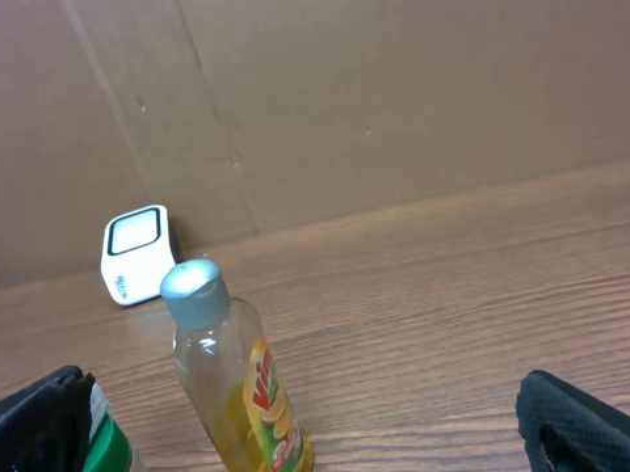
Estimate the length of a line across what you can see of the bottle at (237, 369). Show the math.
True size: about 4.9 cm
Endpoints: (185, 391), (271, 356)
Size in the image = sqrt((271 - 185)^2 + (391 - 356)^2) = 93 px
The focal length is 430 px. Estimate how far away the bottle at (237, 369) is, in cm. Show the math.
Distance from the camera = focal length * true size / size in the image = 430 * 4.9 / 93 = 22.7 cm
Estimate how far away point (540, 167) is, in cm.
58.5
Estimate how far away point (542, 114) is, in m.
0.553
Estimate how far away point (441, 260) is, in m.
0.466
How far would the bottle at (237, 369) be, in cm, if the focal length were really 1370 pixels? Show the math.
Distance from the camera = focal length * true size / size in the image = 1370 * 4.9 / 93 = 72.2 cm
